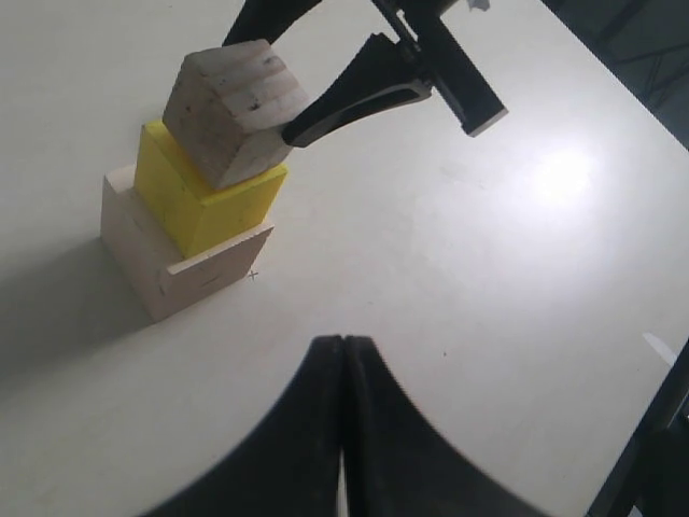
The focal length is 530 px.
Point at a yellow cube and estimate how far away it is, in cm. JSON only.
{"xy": [199, 215], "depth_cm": 28.2}
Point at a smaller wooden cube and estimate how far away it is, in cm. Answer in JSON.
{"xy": [235, 96], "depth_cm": 25.2}
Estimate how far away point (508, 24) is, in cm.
78.1
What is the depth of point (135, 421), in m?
0.337
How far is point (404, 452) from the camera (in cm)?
7.3
